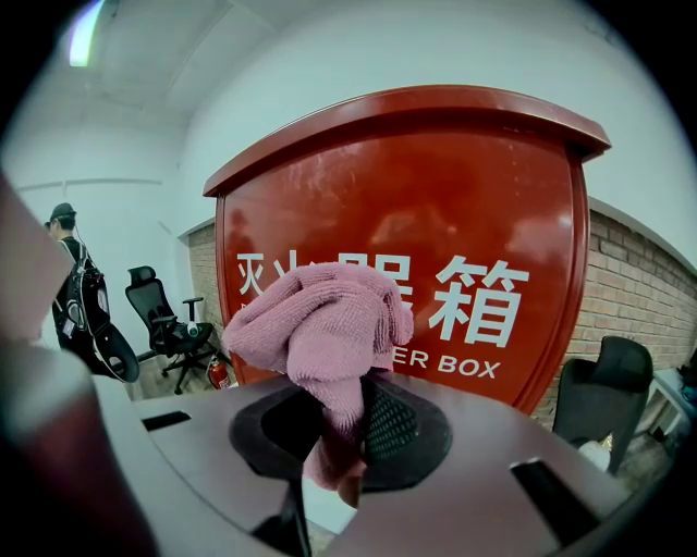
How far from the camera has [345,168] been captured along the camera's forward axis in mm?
82

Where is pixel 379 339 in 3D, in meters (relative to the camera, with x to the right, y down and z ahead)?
(0.017, 0.030, 0.084)

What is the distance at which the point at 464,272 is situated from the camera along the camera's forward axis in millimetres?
70

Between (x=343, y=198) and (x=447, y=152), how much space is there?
5.9 centimetres

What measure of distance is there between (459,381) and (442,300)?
53 millimetres

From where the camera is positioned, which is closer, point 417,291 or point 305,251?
point 417,291

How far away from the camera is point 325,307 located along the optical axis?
0.244ft

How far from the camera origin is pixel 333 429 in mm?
70

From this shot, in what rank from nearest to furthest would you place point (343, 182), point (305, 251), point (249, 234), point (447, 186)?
point (447, 186), point (343, 182), point (305, 251), point (249, 234)

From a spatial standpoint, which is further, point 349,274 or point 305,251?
point 305,251

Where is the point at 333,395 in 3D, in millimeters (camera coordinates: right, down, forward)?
(-6, 51, 67)

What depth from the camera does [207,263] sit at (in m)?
1.280

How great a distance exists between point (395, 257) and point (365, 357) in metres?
0.052

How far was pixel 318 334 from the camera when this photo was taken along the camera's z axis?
69 millimetres

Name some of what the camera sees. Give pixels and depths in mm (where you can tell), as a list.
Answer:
- cloth (321, 321): 71 mm
- person (77, 305)
- box (467, 196): 62 mm

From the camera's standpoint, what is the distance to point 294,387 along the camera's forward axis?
0.224 ft

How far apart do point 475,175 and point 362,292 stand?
3.09 inches

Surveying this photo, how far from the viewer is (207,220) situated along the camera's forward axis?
36.70 inches
